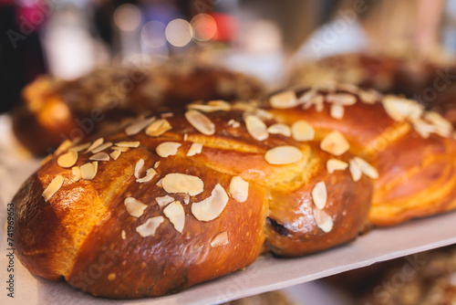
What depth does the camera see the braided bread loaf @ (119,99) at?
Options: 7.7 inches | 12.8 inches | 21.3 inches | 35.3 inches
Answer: 21.3 inches
